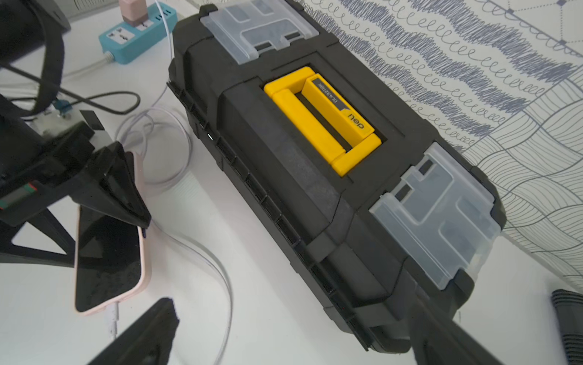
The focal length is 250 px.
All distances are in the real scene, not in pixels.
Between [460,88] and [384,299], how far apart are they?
34.9cm

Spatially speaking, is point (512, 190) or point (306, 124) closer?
point (306, 124)

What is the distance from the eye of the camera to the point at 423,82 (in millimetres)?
418

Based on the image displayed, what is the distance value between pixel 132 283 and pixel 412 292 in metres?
0.249

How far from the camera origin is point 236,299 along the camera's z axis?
336 millimetres

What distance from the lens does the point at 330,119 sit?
0.917ft

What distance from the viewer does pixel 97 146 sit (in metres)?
0.216

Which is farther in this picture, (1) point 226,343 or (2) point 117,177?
(1) point 226,343

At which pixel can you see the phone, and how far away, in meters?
(108, 255), 0.248 meters

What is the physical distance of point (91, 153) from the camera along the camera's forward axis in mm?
212

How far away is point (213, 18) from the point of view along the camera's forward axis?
0.287 meters

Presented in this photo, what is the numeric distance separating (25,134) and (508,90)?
1.831ft

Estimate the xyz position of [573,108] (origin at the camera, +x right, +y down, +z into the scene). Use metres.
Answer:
(0.379, -0.093, 0.334)

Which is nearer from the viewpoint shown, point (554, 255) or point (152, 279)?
point (152, 279)

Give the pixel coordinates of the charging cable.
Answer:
[230, 298]

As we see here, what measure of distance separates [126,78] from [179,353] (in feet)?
1.417

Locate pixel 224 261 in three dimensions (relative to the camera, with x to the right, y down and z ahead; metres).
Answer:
(-0.094, 0.102, 0.354)

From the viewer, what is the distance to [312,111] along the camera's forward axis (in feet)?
0.933

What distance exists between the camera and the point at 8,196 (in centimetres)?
18.2
